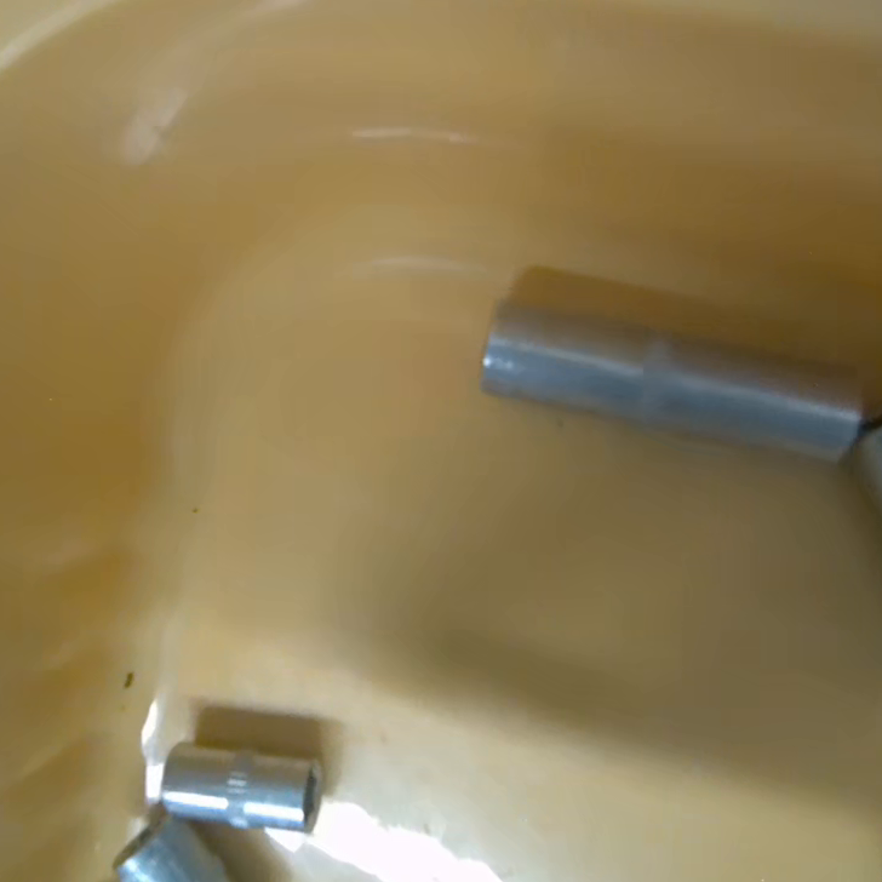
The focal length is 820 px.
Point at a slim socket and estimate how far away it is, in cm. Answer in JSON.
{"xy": [594, 365], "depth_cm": 10.4}
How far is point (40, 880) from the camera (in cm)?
13.2
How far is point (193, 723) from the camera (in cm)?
13.6
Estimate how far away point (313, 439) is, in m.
0.123
